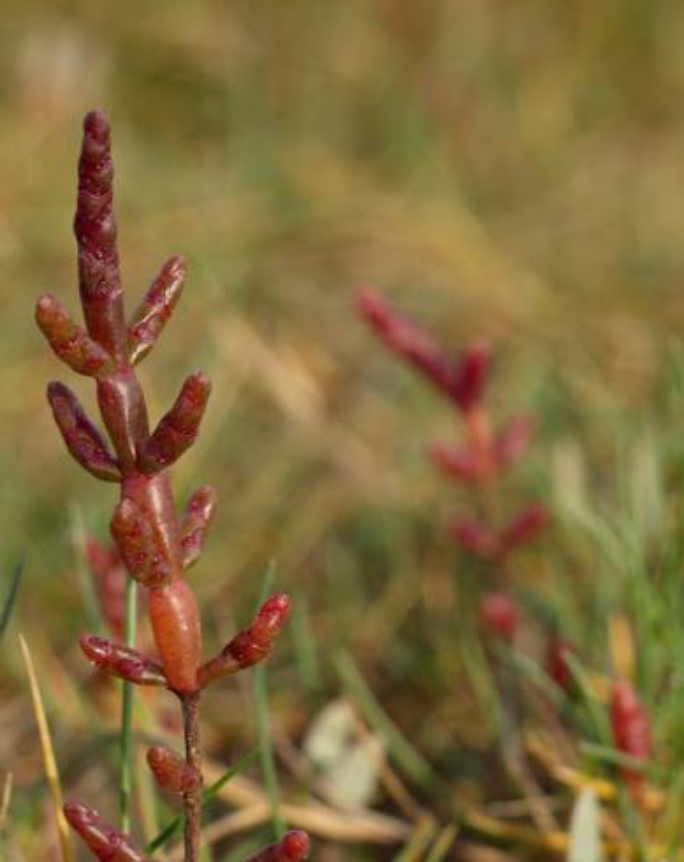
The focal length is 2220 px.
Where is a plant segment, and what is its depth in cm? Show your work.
Position in the image: (468, 452)
Edge pixels: (370, 291), (514, 628)
Size in pixels = √((514 − 370)² + (628 − 291)²) = 366 px
True size ≈ 2.8 cm
Depth = focal length × true size ÷ size in pixels = 2220 × 2.8 ÷ 366 = 17.0 cm
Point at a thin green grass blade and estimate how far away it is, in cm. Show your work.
Position in the image: (264, 725)
Edge pixels: (268, 567), (278, 838)
Size in pixels = √((278 − 268)² + (838 − 567)²) = 271 px
True size ≈ 1.8 cm
Depth = focal length × true size ÷ size in pixels = 2220 × 1.8 ÷ 271 = 14.7 cm
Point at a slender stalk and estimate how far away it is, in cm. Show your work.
Position in the image: (127, 715)
Edge pixels: (123, 831), (130, 577)
Size in pixels = √((130 − 123)² + (831 − 577)²) = 254 px
True size ≈ 1.6 cm
Depth = focal length × true size ÷ size in pixels = 2220 × 1.6 ÷ 254 = 14.0 cm
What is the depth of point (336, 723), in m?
0.172
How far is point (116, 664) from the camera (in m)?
0.122
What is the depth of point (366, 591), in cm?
20.0
